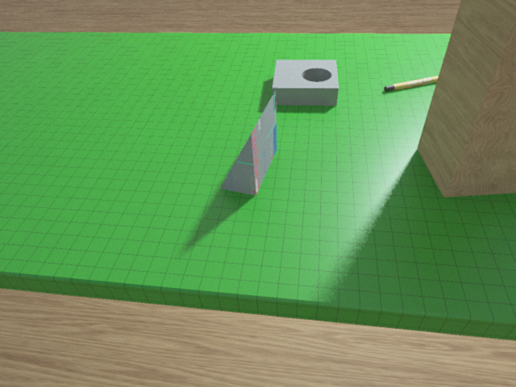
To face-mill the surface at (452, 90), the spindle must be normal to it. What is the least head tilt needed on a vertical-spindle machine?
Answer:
90°.
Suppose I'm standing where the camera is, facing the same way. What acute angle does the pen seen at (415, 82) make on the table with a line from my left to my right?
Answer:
15°.
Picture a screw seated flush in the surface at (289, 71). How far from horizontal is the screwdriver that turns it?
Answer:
90°.
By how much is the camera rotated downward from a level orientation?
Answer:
44°.
